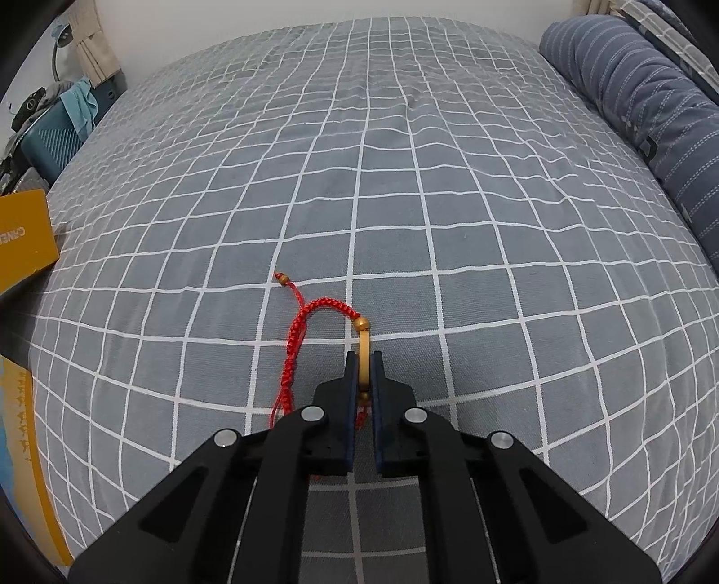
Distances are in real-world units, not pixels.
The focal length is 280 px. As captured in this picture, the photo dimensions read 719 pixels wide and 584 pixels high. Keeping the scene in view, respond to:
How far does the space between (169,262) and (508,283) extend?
0.244 meters

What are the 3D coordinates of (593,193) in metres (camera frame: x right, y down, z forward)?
(0.245, -0.107, 0.209)

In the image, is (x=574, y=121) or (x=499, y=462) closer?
(x=499, y=462)

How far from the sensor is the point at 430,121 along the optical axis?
0.894 feet

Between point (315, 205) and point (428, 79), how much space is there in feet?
1.210

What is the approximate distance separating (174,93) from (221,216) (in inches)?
25.73

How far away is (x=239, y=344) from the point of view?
141 millimetres

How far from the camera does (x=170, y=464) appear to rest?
0.103 metres

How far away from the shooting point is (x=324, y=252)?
172 millimetres

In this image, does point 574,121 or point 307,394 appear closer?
point 307,394

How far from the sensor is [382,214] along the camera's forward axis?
189 mm

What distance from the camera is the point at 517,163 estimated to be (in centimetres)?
23.3

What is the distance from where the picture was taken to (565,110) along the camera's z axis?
335 millimetres

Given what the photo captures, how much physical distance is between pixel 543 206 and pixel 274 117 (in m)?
0.328

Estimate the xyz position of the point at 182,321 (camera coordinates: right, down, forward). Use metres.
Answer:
(-0.119, 0.019, 0.150)

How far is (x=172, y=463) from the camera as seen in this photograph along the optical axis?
0.103 meters

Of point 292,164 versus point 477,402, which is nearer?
point 477,402

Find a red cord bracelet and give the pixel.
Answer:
(295, 341)
